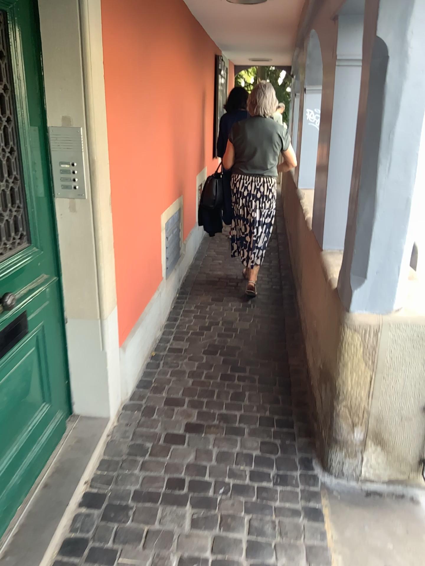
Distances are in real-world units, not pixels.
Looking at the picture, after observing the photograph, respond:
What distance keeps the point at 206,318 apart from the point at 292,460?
1507mm

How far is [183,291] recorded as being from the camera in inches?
154

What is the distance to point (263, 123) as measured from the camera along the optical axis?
3.66 metres

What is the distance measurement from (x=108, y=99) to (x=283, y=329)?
1986 mm

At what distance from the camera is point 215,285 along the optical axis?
4.05 meters

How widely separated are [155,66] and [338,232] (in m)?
1.46

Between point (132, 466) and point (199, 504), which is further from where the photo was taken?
point (132, 466)

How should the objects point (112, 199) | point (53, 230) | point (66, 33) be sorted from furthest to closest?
point (112, 199), point (53, 230), point (66, 33)

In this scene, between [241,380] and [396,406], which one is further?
[241,380]

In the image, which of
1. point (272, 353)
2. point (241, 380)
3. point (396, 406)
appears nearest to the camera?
point (396, 406)

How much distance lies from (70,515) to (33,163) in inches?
52.1

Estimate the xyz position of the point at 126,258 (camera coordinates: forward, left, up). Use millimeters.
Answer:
(2367, 428, 91)

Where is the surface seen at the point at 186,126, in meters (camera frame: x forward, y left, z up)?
(4.29, 0.23, 1.37)

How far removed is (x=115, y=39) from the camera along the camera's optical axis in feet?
6.62

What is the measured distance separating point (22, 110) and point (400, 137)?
52.6 inches

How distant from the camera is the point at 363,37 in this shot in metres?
1.56

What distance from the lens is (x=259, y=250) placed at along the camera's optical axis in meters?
3.81

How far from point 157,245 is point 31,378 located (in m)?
1.46

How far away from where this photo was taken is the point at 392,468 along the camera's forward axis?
1.93 m

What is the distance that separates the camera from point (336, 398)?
6.37 ft

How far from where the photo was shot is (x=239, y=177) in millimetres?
3750

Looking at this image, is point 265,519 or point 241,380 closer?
point 265,519

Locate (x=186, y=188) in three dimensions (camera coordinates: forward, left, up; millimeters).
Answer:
(4488, 244, 844)
